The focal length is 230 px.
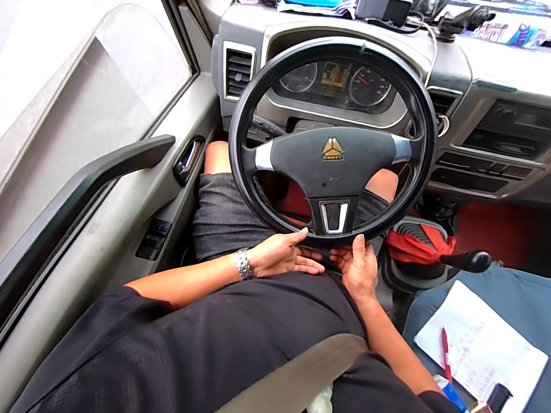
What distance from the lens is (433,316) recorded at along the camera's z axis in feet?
2.016

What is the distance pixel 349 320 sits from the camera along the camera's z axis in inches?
16.40

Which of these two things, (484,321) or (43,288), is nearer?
(43,288)

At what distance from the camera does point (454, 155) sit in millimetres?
613

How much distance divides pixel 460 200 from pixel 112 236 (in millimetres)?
1374

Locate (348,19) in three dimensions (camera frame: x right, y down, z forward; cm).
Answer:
(18.0, -45.8, 56.8)

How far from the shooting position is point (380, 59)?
1.448ft

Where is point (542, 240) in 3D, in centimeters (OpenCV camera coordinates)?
(122.1, 15.4, 106.0)

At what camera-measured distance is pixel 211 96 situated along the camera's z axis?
681 mm

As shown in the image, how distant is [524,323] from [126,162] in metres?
1.066

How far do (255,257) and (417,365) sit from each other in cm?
35.2

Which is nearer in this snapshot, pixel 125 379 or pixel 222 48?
pixel 125 379

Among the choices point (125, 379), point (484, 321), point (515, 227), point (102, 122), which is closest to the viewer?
point (125, 379)

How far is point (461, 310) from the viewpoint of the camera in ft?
2.032

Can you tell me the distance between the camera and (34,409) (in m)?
0.189

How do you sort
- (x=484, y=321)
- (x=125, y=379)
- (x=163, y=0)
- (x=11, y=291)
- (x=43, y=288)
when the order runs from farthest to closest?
(x=484, y=321) → (x=163, y=0) → (x=43, y=288) → (x=11, y=291) → (x=125, y=379)

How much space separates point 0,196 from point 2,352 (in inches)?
8.57

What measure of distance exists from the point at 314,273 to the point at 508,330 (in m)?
0.602

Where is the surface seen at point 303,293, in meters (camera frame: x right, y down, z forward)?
(0.048, 0.150, 0.400)

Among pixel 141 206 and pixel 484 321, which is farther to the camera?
pixel 484 321

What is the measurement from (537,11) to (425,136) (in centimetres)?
52.4

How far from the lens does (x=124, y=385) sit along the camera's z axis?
216 millimetres

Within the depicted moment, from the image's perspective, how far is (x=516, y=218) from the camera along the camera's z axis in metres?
1.132
